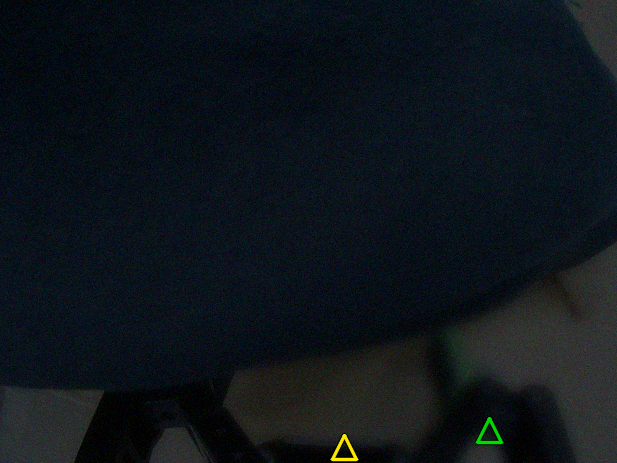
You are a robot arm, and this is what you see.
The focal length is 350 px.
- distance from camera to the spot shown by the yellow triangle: 3 inches
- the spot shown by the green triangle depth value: 3 inches
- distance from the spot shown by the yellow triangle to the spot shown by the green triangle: 2 inches
